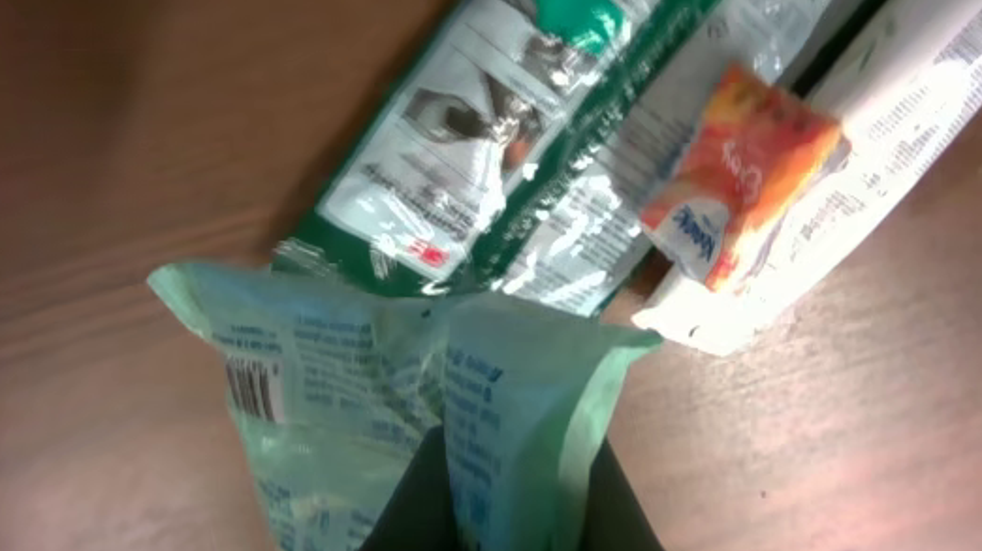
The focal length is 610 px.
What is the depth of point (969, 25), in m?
0.218
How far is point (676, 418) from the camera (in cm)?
32.6
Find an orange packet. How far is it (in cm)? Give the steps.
Position in the image: (766, 143)
Edge pixels: (684, 271), (789, 95)
Span in the image = sqrt((789 - 684)**2 + (271 - 95)**2) = 205 px
Physical span ~ 7.4 cm
Depth = focal length * physical span / span in the image = 610 * 7.4 / 205 = 22.0 cm
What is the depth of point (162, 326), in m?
0.277
